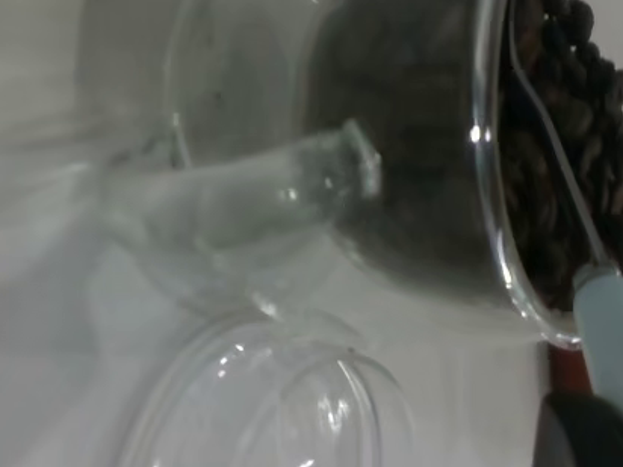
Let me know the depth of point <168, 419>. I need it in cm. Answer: 19.8cm
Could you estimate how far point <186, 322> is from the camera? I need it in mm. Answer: 202mm
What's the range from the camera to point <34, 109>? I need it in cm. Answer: 17.1cm
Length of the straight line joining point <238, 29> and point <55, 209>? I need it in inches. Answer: 2.6in
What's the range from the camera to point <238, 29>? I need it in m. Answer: 0.215m
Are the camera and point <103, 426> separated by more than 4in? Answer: yes
